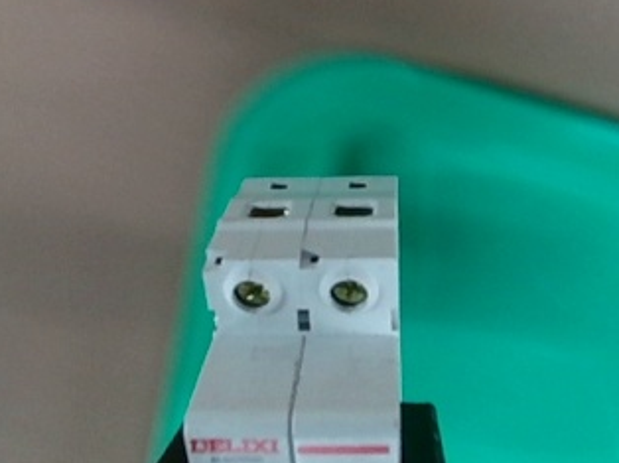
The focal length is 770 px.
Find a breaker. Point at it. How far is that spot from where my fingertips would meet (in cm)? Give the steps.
Where the fingertips would meet: pixel (309, 444), depth ≈ 16.4 cm
Breaker: pixel (290, 424), depth ≈ 12.8 cm
Ahead = object depth - fingertip depth = 12.8 - 16.4 = -3.6 cm
Right of the fingertips ≈ -0.1 cm
Down from the fingertips ≈ -1.7 cm
Straight-line distance = √(ahead² + right² + down²) = √((-3.6)² + (-0.1)² + (-1.7)²) = 4.0 cm
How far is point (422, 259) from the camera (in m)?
0.215
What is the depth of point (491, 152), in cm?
19.9
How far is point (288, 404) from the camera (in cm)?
13.0
